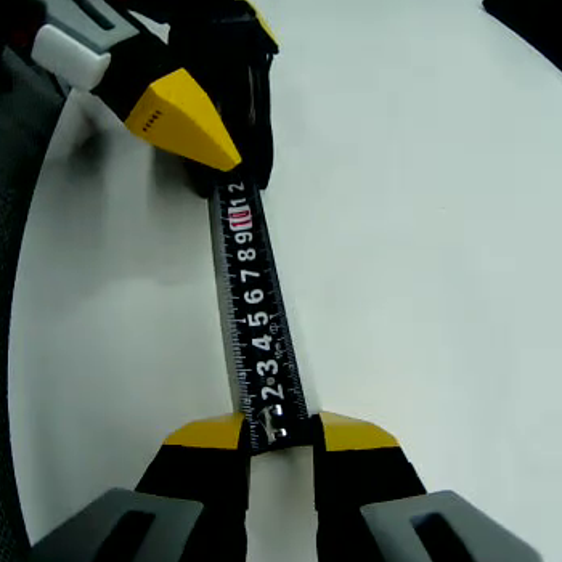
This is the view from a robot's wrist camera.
Before I do anything, I need to know how wide the black tape measure is.
26 mm.
What depth would a depth sensor at the camera report for the black tape measure?
129 mm.
